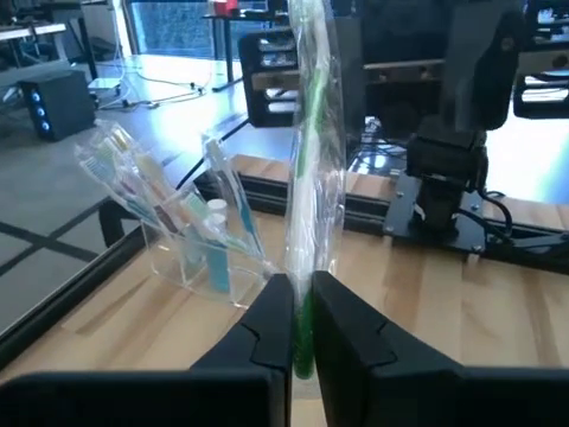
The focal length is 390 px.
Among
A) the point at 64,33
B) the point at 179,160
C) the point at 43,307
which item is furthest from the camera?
the point at 64,33

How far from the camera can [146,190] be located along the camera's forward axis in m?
0.366

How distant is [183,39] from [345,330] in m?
5.250

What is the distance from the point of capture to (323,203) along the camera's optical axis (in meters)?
0.125

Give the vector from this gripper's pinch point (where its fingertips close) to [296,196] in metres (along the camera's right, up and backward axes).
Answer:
(-0.001, 0.026, -0.014)

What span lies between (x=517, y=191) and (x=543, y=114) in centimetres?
247.0

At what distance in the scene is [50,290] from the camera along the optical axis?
63.70 inches

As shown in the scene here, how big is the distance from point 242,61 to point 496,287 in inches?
15.55

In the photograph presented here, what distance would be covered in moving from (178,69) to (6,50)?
1844 mm

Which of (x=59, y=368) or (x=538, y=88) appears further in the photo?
(x=59, y=368)

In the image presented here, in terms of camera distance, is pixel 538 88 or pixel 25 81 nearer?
pixel 538 88

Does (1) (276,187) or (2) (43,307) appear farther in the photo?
(1) (276,187)

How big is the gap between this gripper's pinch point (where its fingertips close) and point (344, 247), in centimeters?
41.9

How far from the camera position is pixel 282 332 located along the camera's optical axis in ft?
0.229

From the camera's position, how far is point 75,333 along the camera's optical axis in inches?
15.41

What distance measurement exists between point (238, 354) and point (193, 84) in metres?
4.473

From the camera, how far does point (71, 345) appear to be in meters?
0.378

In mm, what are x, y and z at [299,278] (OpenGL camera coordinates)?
(4, -17, -100)

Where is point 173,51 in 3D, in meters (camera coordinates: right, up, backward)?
(-1.409, 2.051, -4.809)

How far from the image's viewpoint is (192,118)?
11.536 ft

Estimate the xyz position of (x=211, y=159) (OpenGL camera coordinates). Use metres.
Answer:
(-0.068, 0.050, -0.356)

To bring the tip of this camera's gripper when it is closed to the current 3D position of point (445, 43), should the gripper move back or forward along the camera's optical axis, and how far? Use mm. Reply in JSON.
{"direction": "forward", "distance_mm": 93}

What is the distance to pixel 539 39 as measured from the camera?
19.5 cm

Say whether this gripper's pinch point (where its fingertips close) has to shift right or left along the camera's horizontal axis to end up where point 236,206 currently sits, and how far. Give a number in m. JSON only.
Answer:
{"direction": "left", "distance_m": 0.053}

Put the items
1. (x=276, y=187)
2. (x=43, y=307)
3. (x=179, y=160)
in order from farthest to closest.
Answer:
(x=179, y=160), (x=276, y=187), (x=43, y=307)

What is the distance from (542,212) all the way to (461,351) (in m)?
0.330

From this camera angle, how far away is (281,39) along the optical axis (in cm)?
22.3
